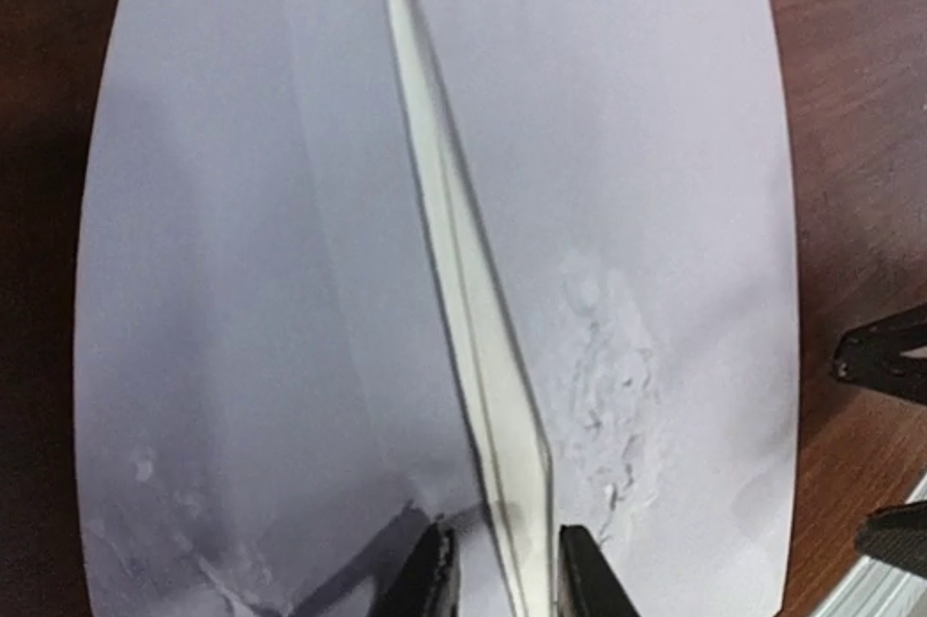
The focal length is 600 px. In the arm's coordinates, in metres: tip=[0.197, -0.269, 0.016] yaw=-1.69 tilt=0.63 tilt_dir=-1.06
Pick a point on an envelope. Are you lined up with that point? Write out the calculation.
Envelope: at (276, 428)
Where the gripper would land, going straight down: (488, 532)
Error right in the picture ≈ -0.035 m
Error up in the picture ≈ 0.027 m
Picture right, in the arm's axes = (cos(yaw), sin(yaw)) = (cos(-1.69), sin(-1.69)) = (-0.119, -0.993)
Picture up, in the arm's axes = (-sin(yaw), cos(yaw)) = (0.993, -0.119)
Move = error right × picture right + error up × picture up = -0.035 × (-0.119, -0.993) + 0.027 × (0.993, -0.119) = (0.031, 0.032) m
Target = tip + move = (0.197, -0.269) + (0.031, 0.032) = (0.228, -0.237) m
Length of the move = √(0.031² + 0.032²) = 0.045 m
Lined up (within 0.02 m)? 0.045 ≥ 0.02, so no
